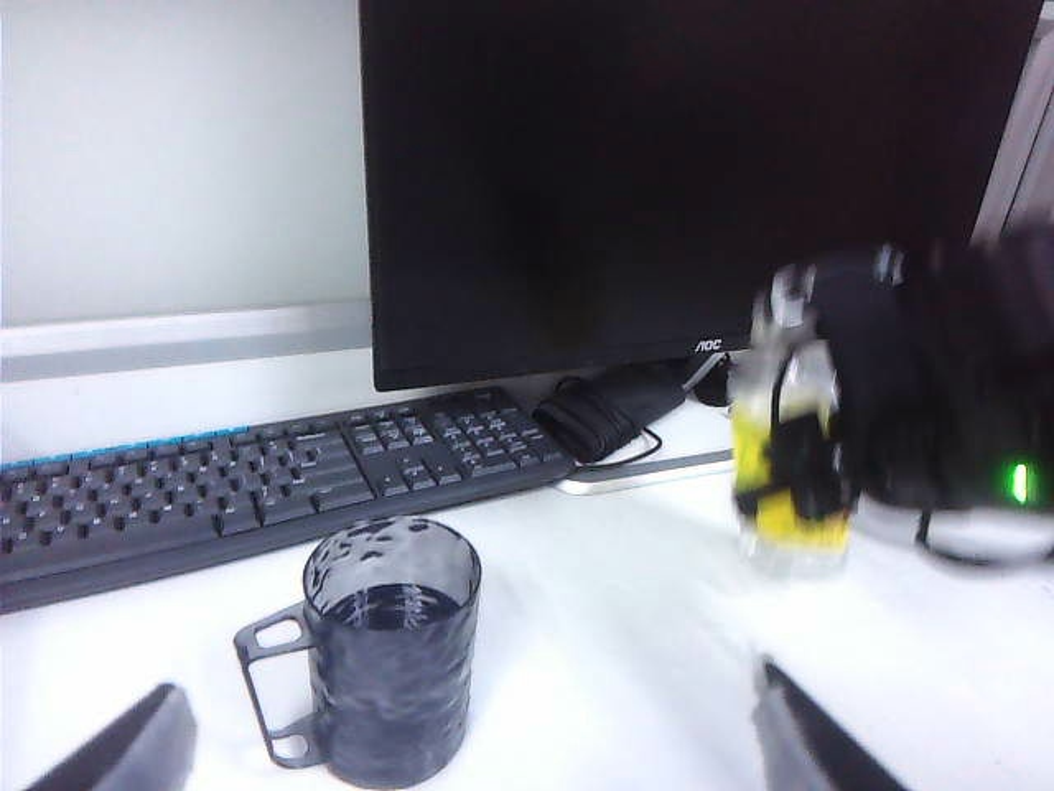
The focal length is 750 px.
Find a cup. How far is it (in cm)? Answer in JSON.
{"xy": [386, 613], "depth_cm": 37.1}
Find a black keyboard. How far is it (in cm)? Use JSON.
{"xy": [116, 518], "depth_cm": 45.6}
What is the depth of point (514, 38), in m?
0.435
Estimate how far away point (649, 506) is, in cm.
55.4
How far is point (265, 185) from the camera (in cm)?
51.8
